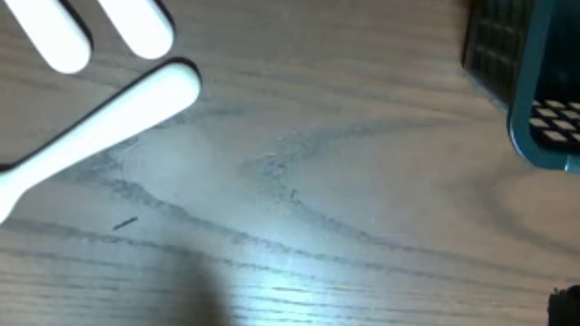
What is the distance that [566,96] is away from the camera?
30.7 cm

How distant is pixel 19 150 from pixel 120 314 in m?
0.10

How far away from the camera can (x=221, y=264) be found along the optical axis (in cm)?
32.1

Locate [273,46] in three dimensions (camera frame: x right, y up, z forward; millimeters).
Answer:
(-9, 56, 286)

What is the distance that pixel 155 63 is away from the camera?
11.12 inches

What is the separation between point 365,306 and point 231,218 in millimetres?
91

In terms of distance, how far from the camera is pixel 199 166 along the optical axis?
302mm

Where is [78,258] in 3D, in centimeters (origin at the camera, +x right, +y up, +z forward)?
(-11.0, -4.9, 31.1)

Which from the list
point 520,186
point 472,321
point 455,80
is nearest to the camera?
point 455,80

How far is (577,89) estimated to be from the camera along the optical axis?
1.006ft

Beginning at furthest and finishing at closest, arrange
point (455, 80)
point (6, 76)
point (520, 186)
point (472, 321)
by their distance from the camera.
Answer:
1. point (472, 321)
2. point (520, 186)
3. point (455, 80)
4. point (6, 76)

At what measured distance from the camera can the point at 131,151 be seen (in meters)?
0.29

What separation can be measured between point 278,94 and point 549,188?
0.506 ft

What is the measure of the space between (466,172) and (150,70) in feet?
0.56

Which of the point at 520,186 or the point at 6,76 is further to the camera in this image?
the point at 520,186

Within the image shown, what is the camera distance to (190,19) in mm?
278

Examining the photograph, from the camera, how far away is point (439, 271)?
0.34 meters

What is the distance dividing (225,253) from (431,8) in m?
0.16

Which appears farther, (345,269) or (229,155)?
(345,269)

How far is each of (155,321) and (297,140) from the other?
0.12 metres

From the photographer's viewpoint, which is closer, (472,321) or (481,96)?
(481,96)

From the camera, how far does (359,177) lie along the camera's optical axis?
0.31 metres

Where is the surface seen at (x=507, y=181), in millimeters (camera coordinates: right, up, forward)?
(114, -9, 323)
